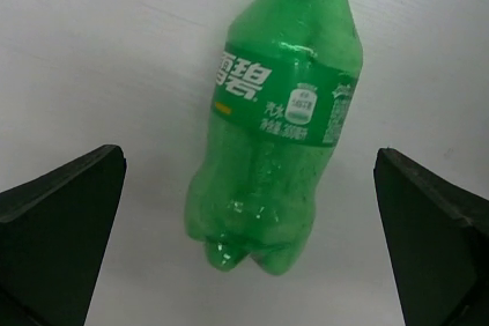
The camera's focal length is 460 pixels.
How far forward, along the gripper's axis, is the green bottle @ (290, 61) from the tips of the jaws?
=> 0.042 m
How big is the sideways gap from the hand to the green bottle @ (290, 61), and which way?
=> right: 0.016 m
